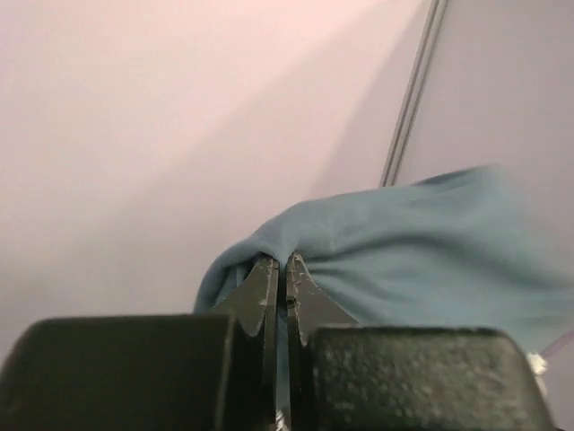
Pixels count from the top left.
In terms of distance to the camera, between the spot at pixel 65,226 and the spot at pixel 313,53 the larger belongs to the spot at pixel 313,53.
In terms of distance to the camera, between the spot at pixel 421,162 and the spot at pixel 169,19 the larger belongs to the spot at pixel 421,162.
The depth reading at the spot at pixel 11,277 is 52 centimetres.
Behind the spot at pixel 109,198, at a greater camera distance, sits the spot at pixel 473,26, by 20 centimetres.
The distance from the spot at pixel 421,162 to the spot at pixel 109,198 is 71 centimetres.
